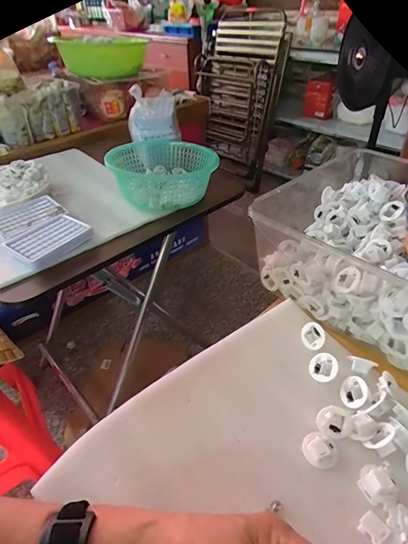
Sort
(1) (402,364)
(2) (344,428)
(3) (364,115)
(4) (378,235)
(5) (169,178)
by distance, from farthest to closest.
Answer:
1. (3) (364,115)
2. (5) (169,178)
3. (4) (378,235)
4. (1) (402,364)
5. (2) (344,428)

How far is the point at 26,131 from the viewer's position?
43.41 inches

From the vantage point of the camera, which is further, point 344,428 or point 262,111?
point 262,111

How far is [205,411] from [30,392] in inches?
36.14

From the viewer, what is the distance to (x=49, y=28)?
144.2cm

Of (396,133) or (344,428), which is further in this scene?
(396,133)

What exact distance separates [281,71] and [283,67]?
0.066 feet

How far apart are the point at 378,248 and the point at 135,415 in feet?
1.184

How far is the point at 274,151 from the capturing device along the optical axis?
2339mm

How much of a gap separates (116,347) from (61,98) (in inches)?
34.55

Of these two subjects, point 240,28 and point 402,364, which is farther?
point 240,28

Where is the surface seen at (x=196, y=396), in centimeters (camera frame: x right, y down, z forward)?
(-0.8, 13.7, 37.7)

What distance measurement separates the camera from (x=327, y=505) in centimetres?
30.3

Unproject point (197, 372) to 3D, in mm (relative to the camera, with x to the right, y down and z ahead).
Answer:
(-8, 114, 391)

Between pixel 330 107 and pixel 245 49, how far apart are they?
79.6 cm

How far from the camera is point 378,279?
0.390m

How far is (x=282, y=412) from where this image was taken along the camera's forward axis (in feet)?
1.223

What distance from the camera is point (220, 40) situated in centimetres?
219.5

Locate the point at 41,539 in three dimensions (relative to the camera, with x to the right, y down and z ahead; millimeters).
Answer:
(-122, 200, 257)

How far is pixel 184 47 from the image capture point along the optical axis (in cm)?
238.0

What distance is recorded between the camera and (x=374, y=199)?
1.676 feet

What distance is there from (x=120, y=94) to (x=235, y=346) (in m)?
1.171

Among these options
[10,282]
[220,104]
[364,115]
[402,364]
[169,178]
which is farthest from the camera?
[220,104]
